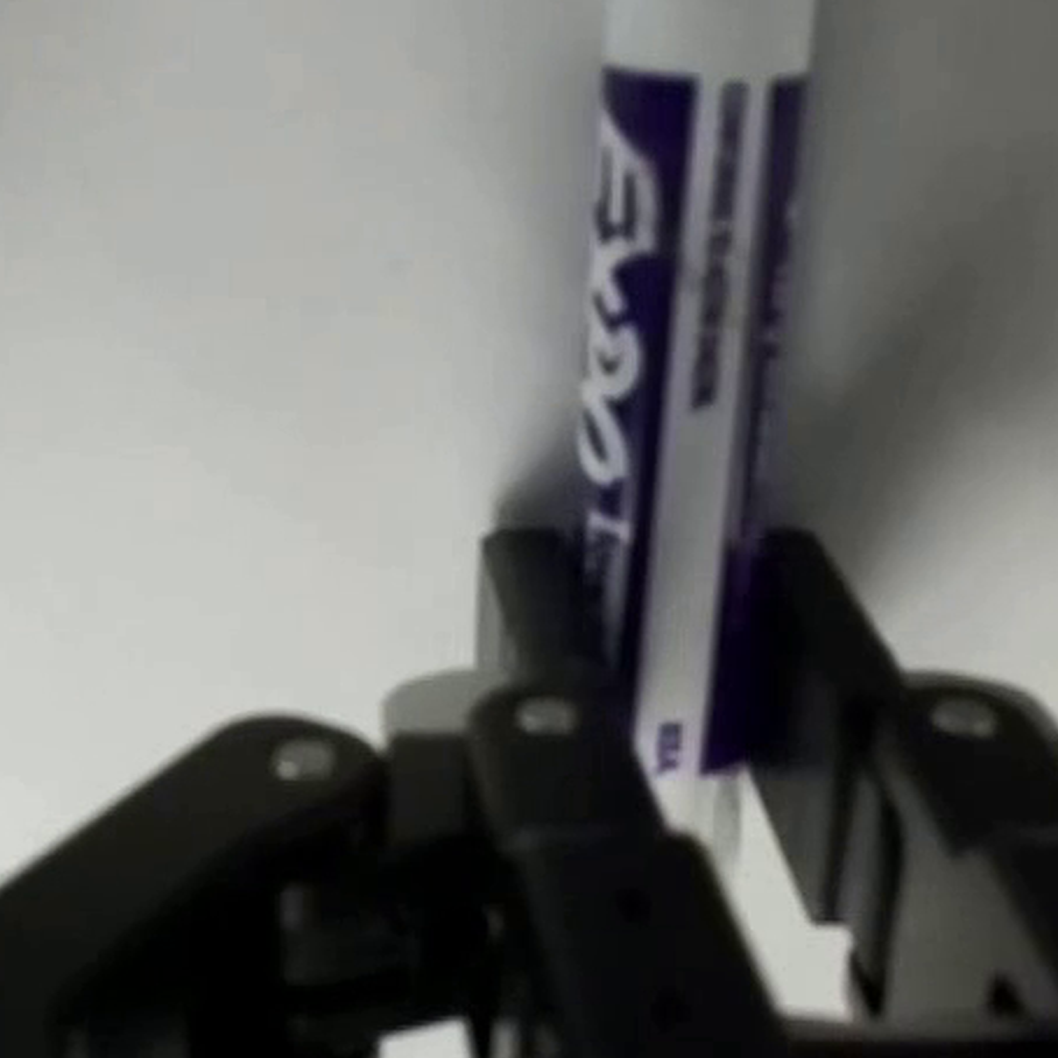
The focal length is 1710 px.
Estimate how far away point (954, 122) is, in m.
0.158
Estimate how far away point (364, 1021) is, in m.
0.122
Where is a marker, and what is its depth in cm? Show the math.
Location: (676, 374)
Opposite edges: (595, 230), (786, 241)
Size in the image = sqrt((786 - 595)**2 + (241 - 230)**2) = 191 px
Actual size ~ 1.6 cm
Distance from the camera = focal length * actual size / size in the image = 1710 * 1.6 / 191 = 14.3 cm
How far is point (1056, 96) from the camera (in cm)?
15.7
